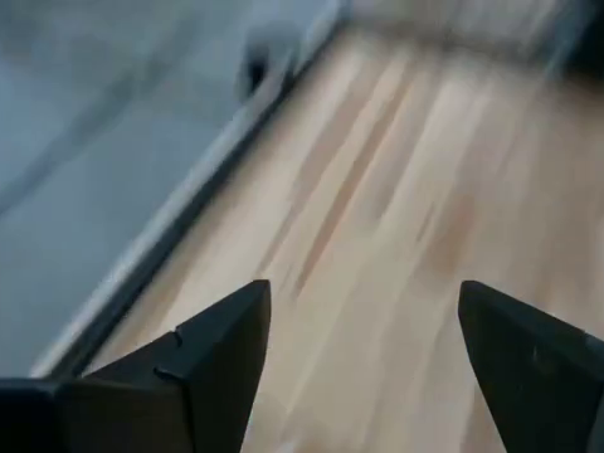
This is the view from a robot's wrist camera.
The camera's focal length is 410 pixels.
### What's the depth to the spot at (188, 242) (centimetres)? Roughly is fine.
Its depth is about 44 cm.

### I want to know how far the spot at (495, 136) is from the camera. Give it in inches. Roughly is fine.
That's 19 in.

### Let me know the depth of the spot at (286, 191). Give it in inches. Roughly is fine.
18 in from the camera.

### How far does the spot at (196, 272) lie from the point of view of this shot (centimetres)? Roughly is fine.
Looks like 42 cm.

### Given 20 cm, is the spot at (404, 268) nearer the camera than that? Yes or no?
no

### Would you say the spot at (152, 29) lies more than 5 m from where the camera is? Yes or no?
no

